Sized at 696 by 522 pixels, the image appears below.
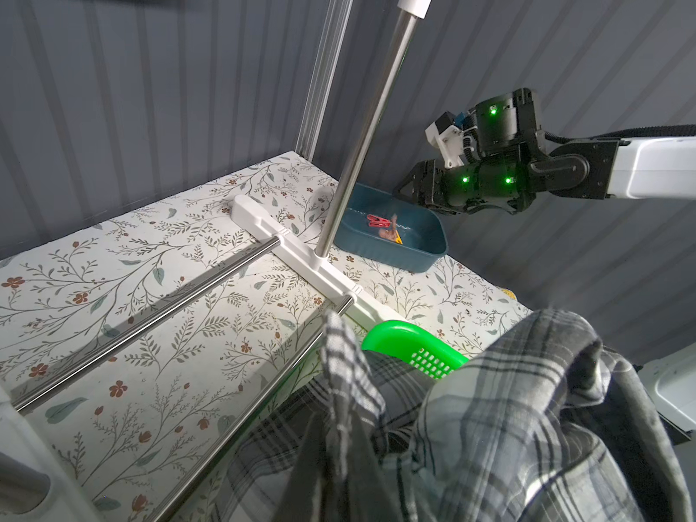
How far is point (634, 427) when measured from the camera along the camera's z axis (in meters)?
0.145

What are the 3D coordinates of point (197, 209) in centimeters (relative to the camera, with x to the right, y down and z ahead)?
(-27.7, -8.8, 52.1)

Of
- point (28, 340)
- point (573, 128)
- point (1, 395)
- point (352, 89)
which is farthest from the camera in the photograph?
point (352, 89)

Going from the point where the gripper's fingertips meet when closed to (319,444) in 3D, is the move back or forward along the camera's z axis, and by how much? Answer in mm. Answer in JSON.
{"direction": "back", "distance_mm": 17}

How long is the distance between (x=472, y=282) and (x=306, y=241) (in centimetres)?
37.4

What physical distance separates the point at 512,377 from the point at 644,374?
442mm

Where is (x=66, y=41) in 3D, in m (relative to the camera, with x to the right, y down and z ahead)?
(-0.307, -0.225, 0.302)

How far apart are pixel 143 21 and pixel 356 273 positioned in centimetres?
45.4

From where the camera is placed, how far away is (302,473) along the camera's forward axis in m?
0.069

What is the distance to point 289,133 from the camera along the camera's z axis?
2.440 feet

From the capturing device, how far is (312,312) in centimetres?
46.0

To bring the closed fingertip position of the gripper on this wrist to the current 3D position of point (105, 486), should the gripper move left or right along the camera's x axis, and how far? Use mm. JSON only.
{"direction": "left", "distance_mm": 217}

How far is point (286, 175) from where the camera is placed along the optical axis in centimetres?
69.1

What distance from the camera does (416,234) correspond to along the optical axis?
68.8 cm

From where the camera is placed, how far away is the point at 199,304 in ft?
1.316

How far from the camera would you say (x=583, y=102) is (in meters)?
0.511

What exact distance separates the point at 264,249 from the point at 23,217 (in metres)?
0.305

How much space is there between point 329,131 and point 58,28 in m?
0.544

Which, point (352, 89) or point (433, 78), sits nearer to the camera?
point (433, 78)

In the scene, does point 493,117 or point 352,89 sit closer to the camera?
point 493,117

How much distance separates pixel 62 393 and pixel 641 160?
62.6 centimetres

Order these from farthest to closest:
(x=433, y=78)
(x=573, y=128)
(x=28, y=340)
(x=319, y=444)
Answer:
(x=433, y=78) > (x=573, y=128) > (x=28, y=340) > (x=319, y=444)

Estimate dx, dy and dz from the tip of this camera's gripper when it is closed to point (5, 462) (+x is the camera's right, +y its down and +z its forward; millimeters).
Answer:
(-200, 62, 68)

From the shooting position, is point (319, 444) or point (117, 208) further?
point (117, 208)

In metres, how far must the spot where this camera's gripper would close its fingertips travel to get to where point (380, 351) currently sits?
0.291

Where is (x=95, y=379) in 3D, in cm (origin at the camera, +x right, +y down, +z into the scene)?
(-27.5, 12.0, 30.2)

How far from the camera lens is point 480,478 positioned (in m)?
0.095
